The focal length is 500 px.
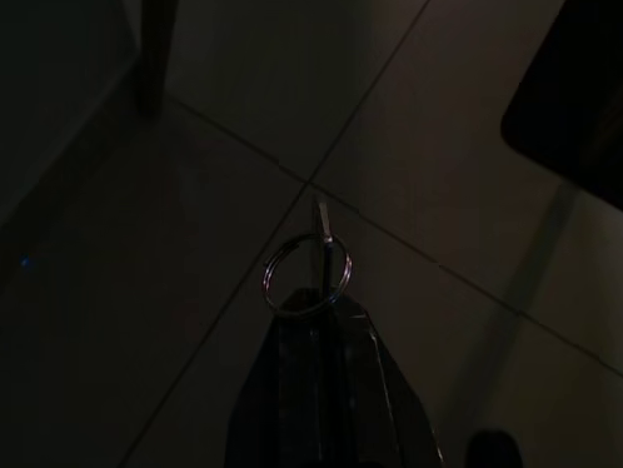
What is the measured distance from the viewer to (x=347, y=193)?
72.7cm

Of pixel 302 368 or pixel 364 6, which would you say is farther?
pixel 364 6

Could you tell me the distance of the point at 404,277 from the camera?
2.295 feet

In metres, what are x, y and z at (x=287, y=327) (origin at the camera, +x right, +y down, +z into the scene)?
(-0.004, 0.016, 0.088)

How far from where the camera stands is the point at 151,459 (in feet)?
1.93

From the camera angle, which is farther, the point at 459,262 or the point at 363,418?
the point at 459,262

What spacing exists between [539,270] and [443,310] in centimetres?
16.3

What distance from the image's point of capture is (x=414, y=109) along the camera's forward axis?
0.79 m

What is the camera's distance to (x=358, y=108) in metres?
0.78

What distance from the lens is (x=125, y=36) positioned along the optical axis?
591mm

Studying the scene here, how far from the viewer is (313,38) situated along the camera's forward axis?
804mm

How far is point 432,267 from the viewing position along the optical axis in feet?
2.33

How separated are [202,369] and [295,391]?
1.928 feet

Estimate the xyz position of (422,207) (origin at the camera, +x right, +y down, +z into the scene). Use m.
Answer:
(0.160, -0.039, 0.737)

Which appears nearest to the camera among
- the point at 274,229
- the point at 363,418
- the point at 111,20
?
the point at 363,418

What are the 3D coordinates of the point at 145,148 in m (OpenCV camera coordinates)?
(-0.240, -0.124, 0.710)

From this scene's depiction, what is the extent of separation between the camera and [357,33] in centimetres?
81.8

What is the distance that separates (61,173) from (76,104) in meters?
0.11

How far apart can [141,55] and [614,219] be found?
28.38 inches

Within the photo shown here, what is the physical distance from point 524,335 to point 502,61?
44.2 cm

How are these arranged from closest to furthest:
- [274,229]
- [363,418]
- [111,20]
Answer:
[363,418] → [111,20] → [274,229]

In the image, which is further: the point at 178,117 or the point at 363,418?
the point at 178,117

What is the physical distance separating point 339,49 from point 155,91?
0.31m
